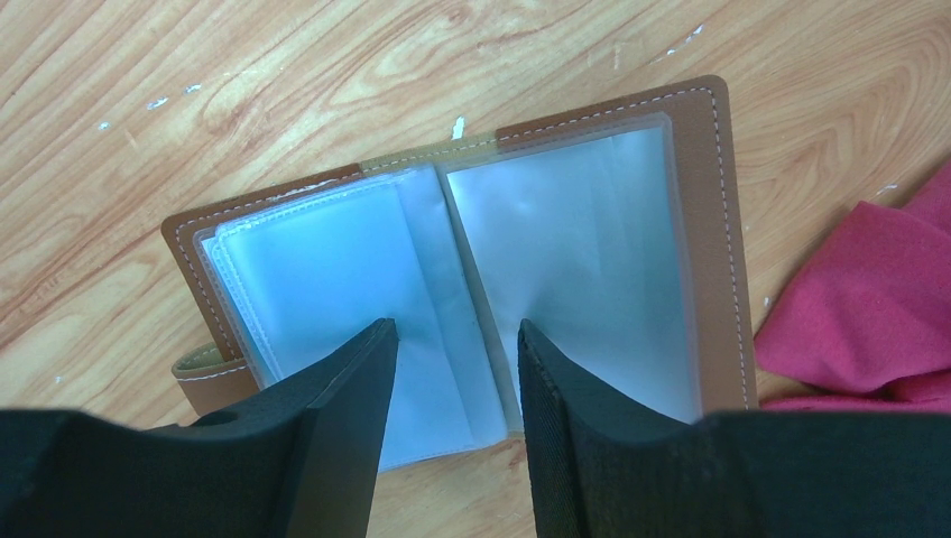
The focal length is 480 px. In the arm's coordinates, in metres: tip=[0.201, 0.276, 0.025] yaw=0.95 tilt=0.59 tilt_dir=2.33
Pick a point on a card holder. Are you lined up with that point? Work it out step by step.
Card holder: at (583, 224)
Spot straight below the gripper: (451, 329)
Error right in the picture ≈ 0.035 m
Error up in the picture ≈ 0.036 m
Picture right, in the arm's axes = (cos(yaw), sin(yaw)) = (cos(0.95), sin(0.95)) = (0.582, 0.813)
Picture up, in the arm's axes = (-sin(yaw), cos(yaw)) = (-0.813, 0.582)
Move = error right × picture right + error up × picture up = 0.035 × (0.582, 0.813) + 0.036 × (-0.813, 0.582) = (-0.009, 0.049) m
Target = tip + move = (0.201, 0.276) + (-0.009, 0.049) = (0.192, 0.325) m
Length of the move = √((-0.009)² + 0.049²) = 0.050 m
Lined up (within 0.02 m)? 0.050 ≥ 0.02, so no
